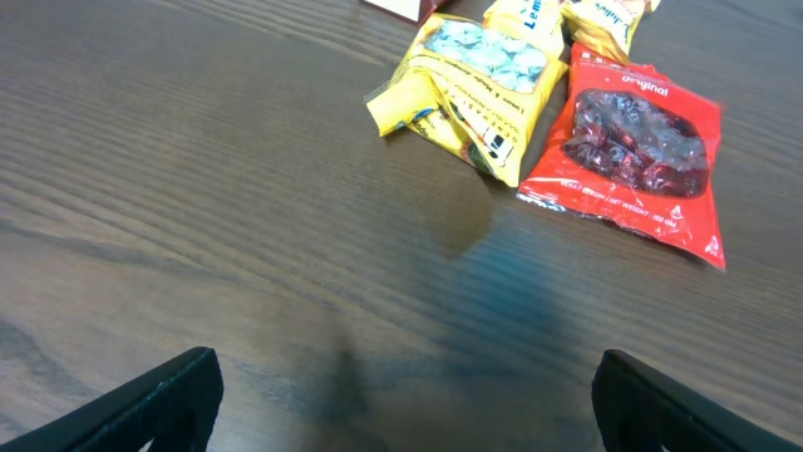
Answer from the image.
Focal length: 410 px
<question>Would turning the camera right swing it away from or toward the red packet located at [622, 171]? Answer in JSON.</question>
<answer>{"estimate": "toward"}</answer>
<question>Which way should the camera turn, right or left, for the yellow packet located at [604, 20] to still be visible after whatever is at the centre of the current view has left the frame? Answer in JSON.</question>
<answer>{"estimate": "right"}</answer>
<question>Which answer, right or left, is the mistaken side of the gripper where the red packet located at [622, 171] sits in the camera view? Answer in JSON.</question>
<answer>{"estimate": "left"}</answer>
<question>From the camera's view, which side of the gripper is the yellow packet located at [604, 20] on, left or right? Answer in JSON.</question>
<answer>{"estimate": "right"}</answer>
